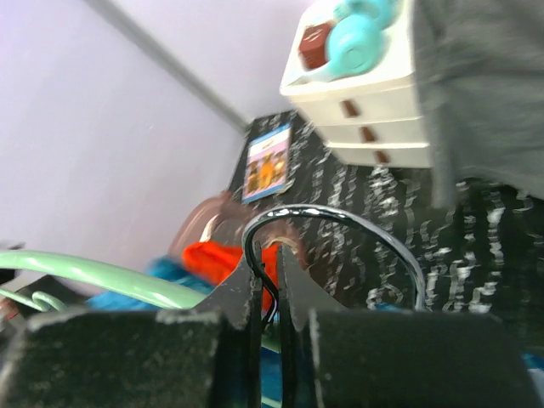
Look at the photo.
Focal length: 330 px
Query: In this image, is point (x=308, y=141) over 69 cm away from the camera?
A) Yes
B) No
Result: A)
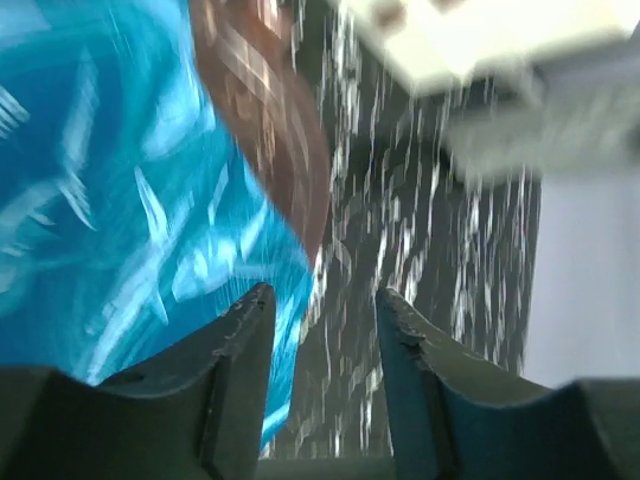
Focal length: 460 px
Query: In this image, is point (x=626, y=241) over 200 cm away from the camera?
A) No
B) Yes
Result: A)
